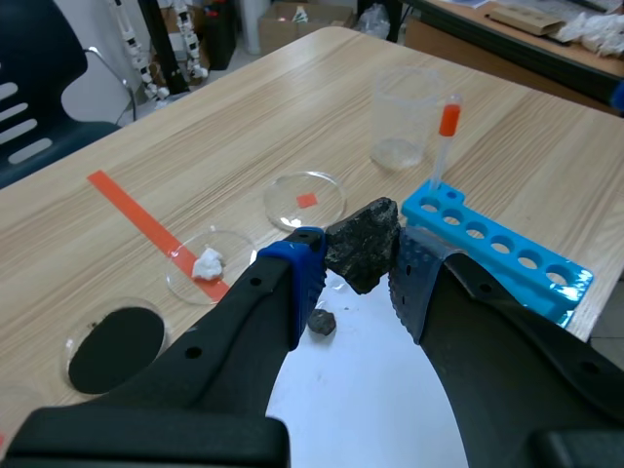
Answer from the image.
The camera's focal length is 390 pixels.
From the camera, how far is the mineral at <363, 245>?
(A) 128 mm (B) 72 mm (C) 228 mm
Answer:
A
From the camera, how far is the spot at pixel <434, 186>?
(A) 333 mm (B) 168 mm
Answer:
A
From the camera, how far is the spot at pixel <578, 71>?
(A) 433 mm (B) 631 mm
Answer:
B
